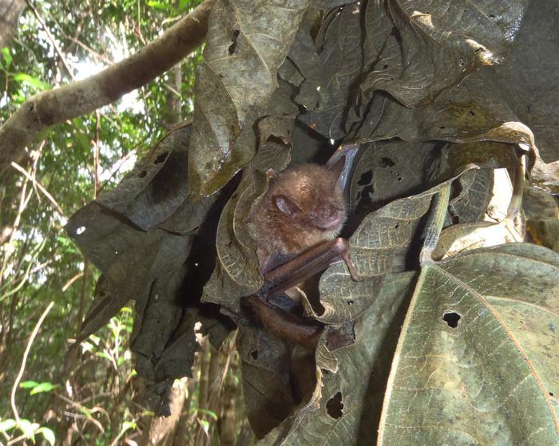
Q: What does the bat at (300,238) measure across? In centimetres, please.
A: 2.9
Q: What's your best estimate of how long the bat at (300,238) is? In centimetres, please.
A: 6.0
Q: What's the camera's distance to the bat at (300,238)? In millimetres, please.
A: 251
